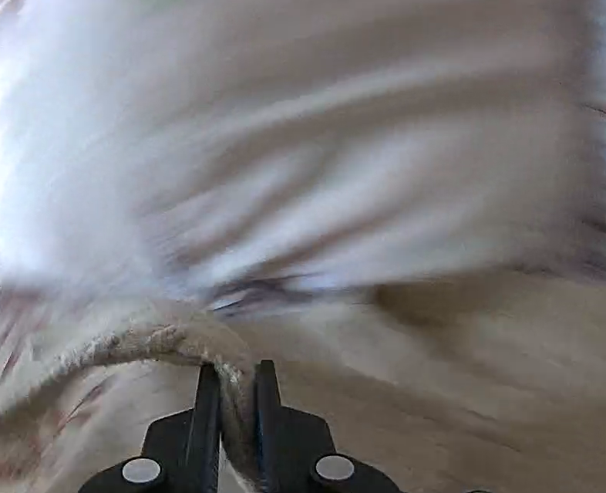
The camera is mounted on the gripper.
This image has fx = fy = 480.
distance camera the surface at <119, 22>
I need it in inches. Format: JSON

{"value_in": 9}

Depth ordering question: the surface at <89, 207> in front of the surface at <522, 261> relative to the camera? Format: JSON

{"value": false}

Report the depth value at the surface at <456, 176>. I need it in inches. Format: JSON

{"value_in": 9}

Please compute the straight-line distance between the surface at <208, 125> and the surface at <119, 22>. I need it in inches. Format: JSON

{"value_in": 3}

Let me know the depth of the surface at <208, 125>. I need it in inches. Format: JSON

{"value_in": 9}

From where this photo was taken, how far away is the surface at <395, 220> (inches)? Format: JSON

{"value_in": 9}

Depth reading at the surface at <253, 163> (inches)? Format: JSON

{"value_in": 9}

